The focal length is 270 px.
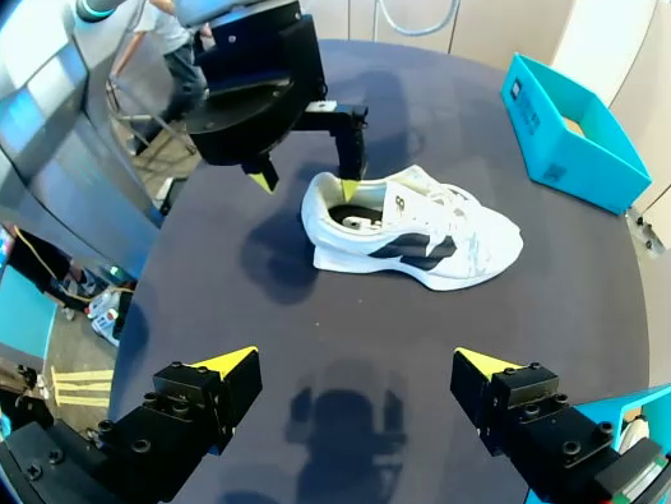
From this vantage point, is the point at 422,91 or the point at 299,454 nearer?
the point at 299,454

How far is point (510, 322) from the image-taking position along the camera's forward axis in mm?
297

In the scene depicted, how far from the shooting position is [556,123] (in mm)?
301

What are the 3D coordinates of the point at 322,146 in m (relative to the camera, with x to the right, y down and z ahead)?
(-0.026, -0.190, 0.457)

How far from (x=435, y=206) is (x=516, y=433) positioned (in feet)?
0.84

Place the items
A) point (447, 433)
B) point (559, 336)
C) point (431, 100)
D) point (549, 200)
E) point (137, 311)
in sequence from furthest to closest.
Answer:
point (431, 100) > point (549, 200) > point (137, 311) > point (559, 336) > point (447, 433)

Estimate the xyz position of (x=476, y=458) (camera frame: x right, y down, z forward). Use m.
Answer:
(0.167, 0.255, 0.222)

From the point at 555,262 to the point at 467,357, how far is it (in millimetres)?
382

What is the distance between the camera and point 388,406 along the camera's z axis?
26.9cm

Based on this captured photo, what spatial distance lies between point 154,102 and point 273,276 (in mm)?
2470

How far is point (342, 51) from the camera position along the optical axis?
2.202ft

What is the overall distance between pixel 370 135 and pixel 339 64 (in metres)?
0.35

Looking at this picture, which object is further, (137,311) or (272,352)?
(137,311)

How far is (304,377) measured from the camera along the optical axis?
0.955ft

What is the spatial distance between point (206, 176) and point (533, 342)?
1.972ft

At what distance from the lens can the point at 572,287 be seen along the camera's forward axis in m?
0.30

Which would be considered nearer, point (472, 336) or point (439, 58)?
point (472, 336)

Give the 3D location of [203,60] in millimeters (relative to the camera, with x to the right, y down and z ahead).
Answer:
(-92, -128, 131)

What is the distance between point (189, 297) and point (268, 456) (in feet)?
0.78

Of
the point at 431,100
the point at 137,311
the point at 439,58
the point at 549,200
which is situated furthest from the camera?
the point at 439,58

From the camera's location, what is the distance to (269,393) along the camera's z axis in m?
0.28

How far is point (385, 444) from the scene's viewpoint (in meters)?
0.25

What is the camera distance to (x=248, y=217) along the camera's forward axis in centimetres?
39.7
